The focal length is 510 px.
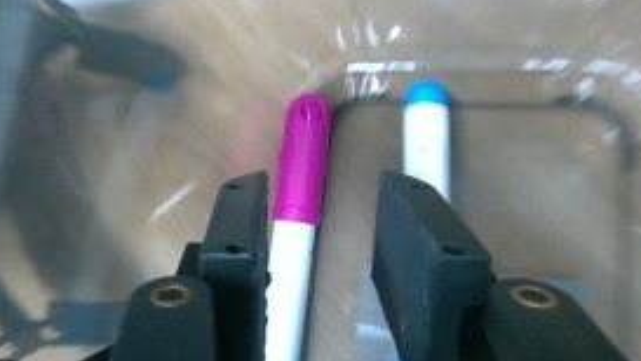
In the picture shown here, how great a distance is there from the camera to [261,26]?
0.702 feet

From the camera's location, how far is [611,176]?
0.178 metres

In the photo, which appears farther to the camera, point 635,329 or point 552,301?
point 635,329

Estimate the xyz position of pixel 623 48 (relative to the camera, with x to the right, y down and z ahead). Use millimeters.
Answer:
(103, -45, 185)

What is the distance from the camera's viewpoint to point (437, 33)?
198mm

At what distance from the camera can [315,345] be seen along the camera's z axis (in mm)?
184

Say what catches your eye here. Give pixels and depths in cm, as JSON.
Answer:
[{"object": "container", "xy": [599, 111], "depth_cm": 18.3}, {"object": "pink-capped marker", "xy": [299, 162], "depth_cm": 17.8}, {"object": "blue-capped marker", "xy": [430, 137], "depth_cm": 18.2}]

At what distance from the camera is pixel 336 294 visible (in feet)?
0.613

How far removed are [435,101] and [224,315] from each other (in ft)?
0.427

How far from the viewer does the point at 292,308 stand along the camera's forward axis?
0.171 m

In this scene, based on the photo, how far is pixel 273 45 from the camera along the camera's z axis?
0.211 meters

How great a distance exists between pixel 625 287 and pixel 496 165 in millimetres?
55

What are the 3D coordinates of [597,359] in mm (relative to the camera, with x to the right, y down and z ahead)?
(33, 21, 63)

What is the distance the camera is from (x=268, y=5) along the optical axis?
0.215 metres

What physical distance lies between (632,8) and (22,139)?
25.3cm

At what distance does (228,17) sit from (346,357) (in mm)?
146

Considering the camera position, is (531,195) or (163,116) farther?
(163,116)

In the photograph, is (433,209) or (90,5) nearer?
(433,209)
